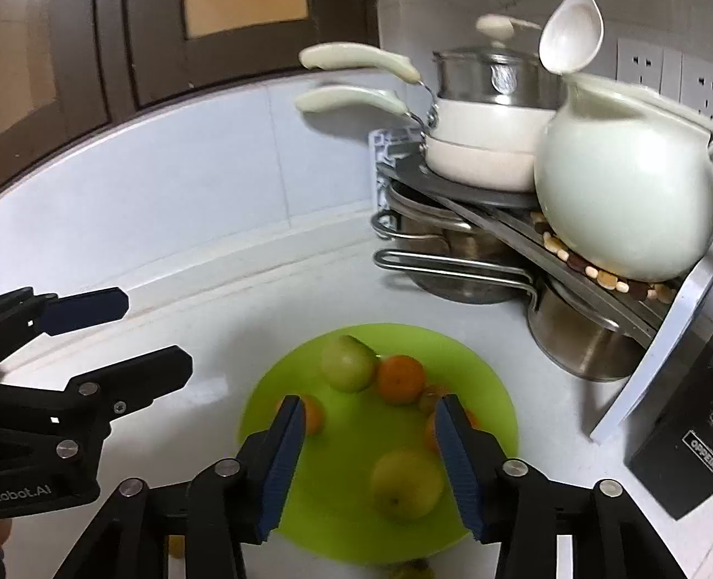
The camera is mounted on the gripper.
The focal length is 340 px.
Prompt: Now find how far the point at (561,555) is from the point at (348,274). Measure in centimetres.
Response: Roughly 39.2 centimetres.

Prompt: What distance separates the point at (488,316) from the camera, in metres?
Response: Roughly 0.361 metres.

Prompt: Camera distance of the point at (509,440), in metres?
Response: Roughly 0.220 metres.

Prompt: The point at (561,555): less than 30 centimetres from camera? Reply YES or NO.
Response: YES.

